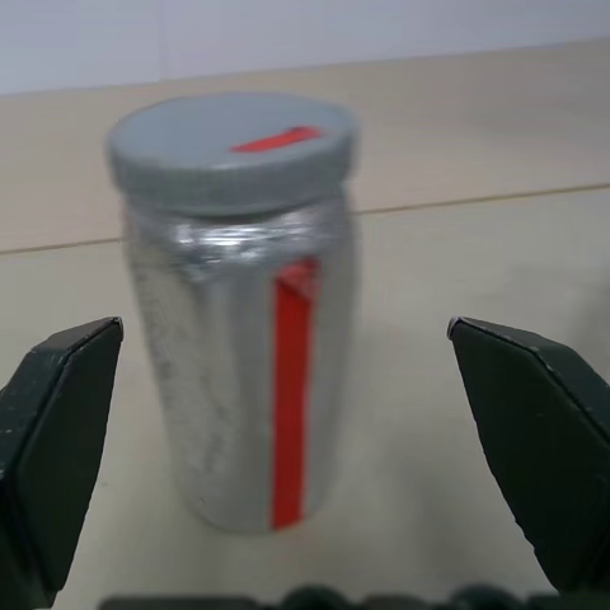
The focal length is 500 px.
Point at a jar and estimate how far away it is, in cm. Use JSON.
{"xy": [238, 318], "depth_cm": 10.2}
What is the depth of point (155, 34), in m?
0.601
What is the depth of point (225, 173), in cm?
9.0
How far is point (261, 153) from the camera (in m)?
0.092
